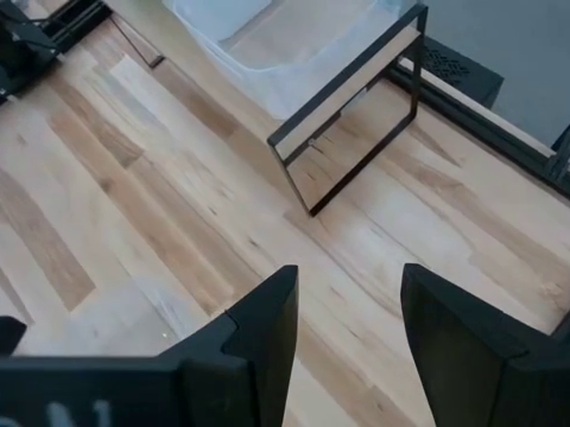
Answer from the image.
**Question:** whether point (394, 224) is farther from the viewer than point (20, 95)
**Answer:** no

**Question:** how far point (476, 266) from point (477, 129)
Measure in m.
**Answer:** 0.178 m

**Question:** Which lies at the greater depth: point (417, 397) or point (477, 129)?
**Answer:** point (477, 129)

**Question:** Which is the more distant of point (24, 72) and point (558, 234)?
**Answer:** point (24, 72)

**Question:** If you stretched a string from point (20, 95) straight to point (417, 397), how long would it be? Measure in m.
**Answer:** 0.793 m

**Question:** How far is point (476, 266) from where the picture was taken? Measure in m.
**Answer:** 0.433 m

